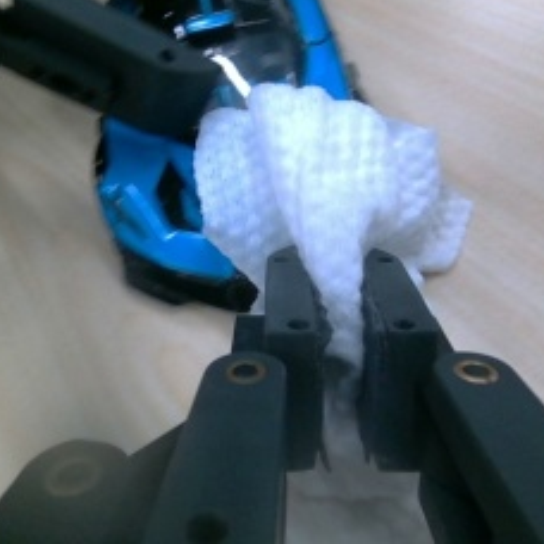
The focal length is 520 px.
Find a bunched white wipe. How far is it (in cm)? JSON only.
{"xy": [328, 180], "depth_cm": 8.9}
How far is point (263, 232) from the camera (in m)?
0.10
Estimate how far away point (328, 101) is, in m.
0.10
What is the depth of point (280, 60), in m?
0.13
